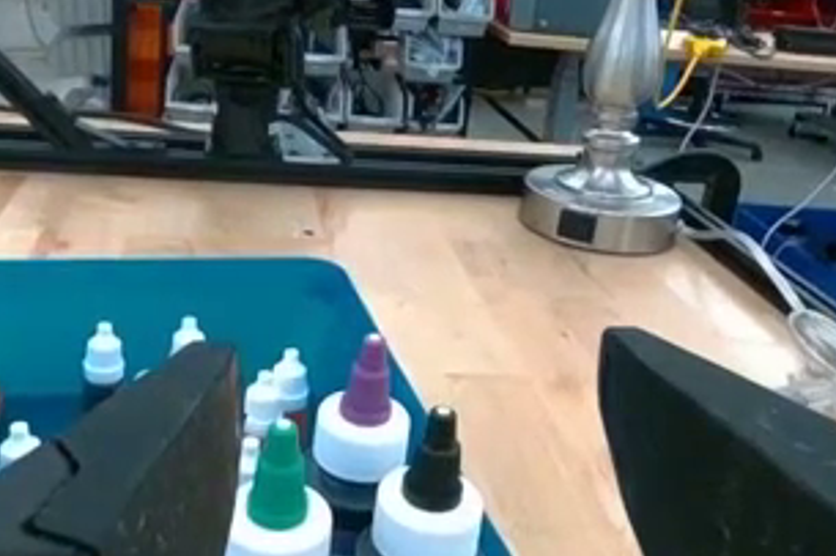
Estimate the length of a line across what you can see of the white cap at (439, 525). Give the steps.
Real span ≈ 2.6 cm
Edges: (373, 515), (479, 532)
Span in pixels = √((479 − 373)² + (532 − 515)²) = 107 px
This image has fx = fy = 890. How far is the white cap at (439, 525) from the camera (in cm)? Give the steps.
Distance from the camera = focal length × real span ÷ span in pixels = 890 × 2.6 ÷ 107 = 21.6 cm
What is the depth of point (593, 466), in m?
0.41
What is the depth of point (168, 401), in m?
0.08
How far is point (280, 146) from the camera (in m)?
0.79
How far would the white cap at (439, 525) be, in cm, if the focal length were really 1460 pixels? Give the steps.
Distance from the camera = focal length × real span ÷ span in pixels = 1460 × 2.6 ÷ 107 = 35.5 cm
